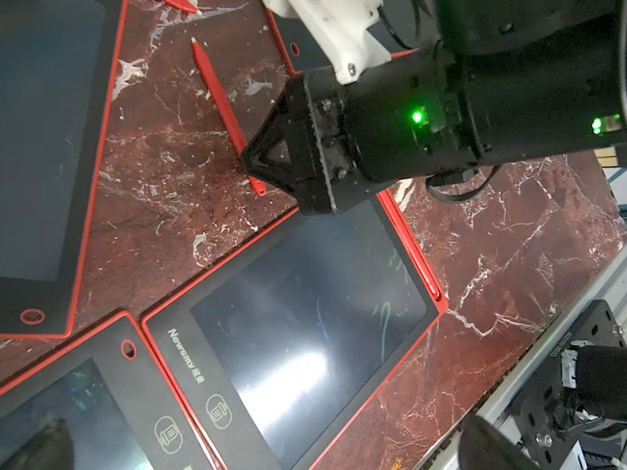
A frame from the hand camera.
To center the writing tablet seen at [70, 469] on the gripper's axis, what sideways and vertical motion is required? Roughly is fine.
2 inches to the left, then 0 inches down
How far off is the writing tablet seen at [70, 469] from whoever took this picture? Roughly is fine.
About 4 inches
